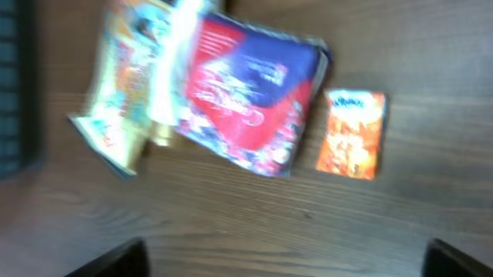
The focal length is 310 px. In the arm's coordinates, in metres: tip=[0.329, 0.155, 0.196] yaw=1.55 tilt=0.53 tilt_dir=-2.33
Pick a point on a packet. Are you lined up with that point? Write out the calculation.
Packet: at (349, 148)
Where the gripper would land: (372, 168)
Error right in the picture ~ -0.018 m
Error up in the picture ~ 0.017 m
Picture right, in the arm's axes = (cos(yaw), sin(yaw)) = (cos(1.55), sin(1.55)) = (0.021, 1.000)
Picture up, in the arm's axes = (-sin(yaw), cos(yaw)) = (-1.000, 0.021)
Move = error right * picture right + error up * picture up = -0.018 * (0.021, 1.000) + 0.017 * (-1.000, 0.021) = (-0.017, -0.018) m
New position = tip + move = (0.329, 0.155) + (-0.017, -0.018) = (0.312, 0.137) m
Length of the move = sqrt((-0.017)**2 + (-0.018)**2) = 0.025 m
Lined up (within 0.02 m)? 0.025 >= 0.02, so no
